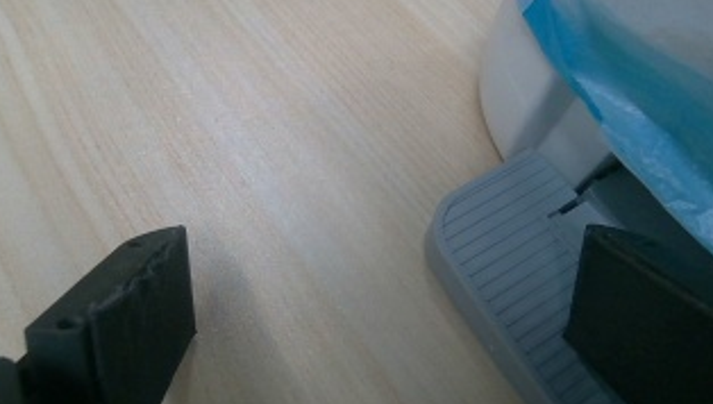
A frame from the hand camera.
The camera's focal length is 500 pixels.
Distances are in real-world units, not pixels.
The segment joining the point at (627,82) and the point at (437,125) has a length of 6.3 centimetres.
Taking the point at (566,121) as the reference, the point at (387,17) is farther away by 5.4 centimetres.
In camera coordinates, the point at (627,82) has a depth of 8.8 centimetres.
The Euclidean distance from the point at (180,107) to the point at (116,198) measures 3.1 centimetres.
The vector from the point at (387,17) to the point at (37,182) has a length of 11.6 centimetres.
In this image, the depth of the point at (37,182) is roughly 11.5 centimetres.
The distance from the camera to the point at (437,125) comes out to 14.6 centimetres.
